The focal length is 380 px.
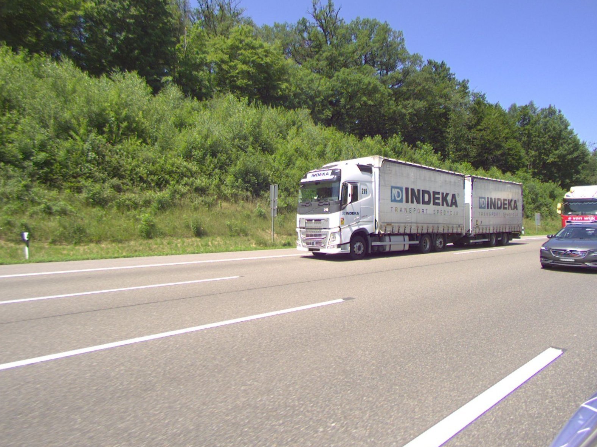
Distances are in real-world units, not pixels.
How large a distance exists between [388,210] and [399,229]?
3.64 ft

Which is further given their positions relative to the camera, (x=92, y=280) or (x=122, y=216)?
(x=122, y=216)

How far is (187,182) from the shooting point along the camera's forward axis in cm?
2310

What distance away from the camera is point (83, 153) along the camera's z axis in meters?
20.0

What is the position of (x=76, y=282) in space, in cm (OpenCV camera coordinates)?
(-526, 135, 881)

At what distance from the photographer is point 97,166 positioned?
20.0 metres

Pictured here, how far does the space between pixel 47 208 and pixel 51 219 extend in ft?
2.78

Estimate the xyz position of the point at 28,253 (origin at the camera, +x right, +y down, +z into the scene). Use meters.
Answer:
(-9.49, 1.01, 13.01)

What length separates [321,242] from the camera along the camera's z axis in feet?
48.1

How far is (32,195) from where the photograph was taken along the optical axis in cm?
1697

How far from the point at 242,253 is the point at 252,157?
11.2 metres

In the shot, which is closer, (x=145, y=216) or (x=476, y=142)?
(x=145, y=216)

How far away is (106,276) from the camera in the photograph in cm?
966

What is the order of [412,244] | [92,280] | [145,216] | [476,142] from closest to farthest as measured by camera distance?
[92,280] → [412,244] → [145,216] → [476,142]

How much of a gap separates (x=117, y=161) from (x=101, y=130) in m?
2.51

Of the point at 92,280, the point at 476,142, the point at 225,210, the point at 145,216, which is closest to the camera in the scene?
the point at 92,280

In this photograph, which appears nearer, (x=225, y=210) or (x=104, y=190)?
(x=104, y=190)

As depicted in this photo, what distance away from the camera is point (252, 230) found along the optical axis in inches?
880

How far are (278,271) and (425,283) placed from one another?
13.6 feet

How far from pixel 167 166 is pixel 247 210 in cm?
553

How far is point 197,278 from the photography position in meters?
9.43

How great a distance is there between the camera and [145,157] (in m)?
22.2

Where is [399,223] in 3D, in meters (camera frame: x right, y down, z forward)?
(4.30, 0.01, 16.12)
